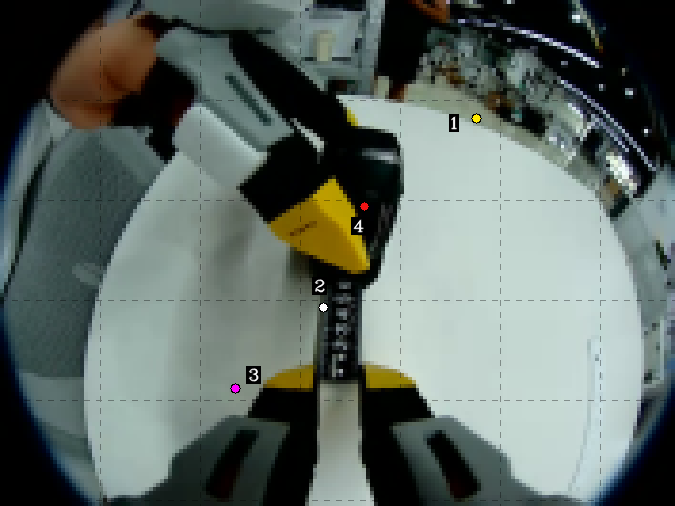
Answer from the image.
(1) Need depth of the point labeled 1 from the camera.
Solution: 90.1 in
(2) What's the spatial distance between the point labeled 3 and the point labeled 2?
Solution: 3.2 in
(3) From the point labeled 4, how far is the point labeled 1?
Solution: 139.1 in
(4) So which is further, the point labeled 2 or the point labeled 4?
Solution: the point labeled 2
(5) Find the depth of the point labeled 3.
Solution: 4.5 in
